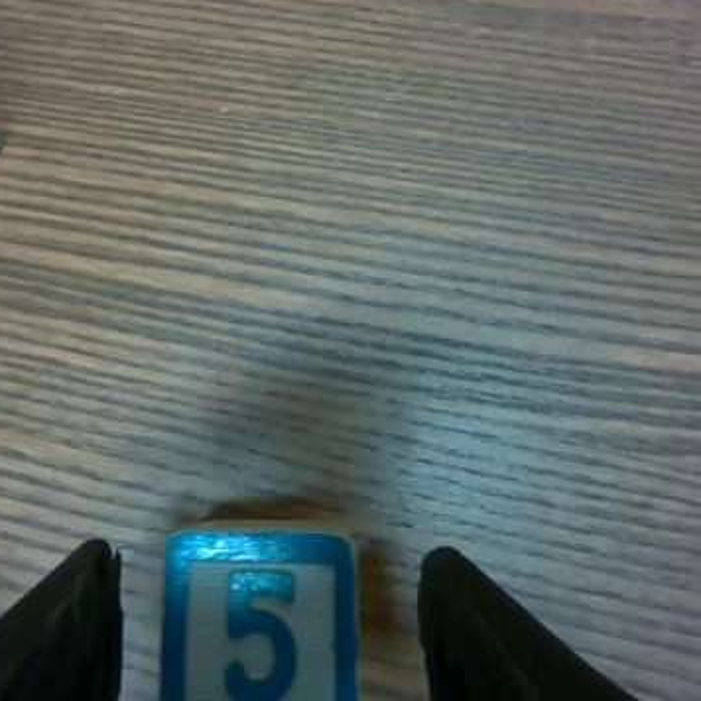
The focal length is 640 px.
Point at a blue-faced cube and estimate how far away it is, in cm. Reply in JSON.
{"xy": [258, 642], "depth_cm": 9.5}
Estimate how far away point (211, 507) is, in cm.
13.1
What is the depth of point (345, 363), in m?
0.136
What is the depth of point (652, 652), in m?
0.121
